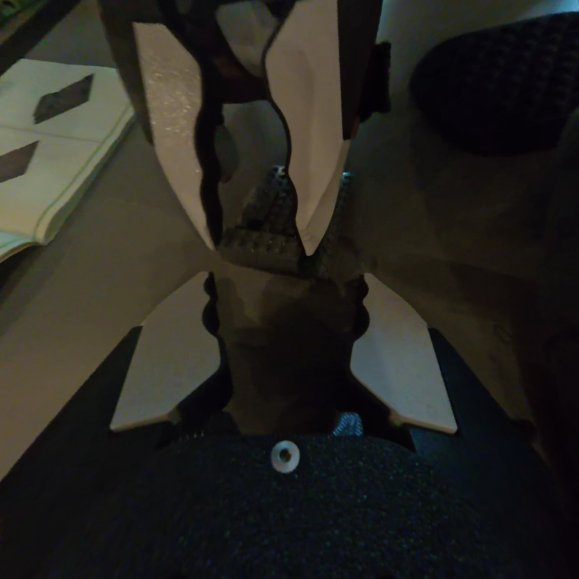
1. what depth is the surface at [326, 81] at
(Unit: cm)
8.7 cm
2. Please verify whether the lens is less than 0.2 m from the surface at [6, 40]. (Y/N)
N
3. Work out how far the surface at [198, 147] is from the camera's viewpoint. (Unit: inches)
4.3 in
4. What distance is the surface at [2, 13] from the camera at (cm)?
30.0 cm
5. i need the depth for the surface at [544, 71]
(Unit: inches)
7.3 in
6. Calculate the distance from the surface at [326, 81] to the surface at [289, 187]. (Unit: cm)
8.2 cm
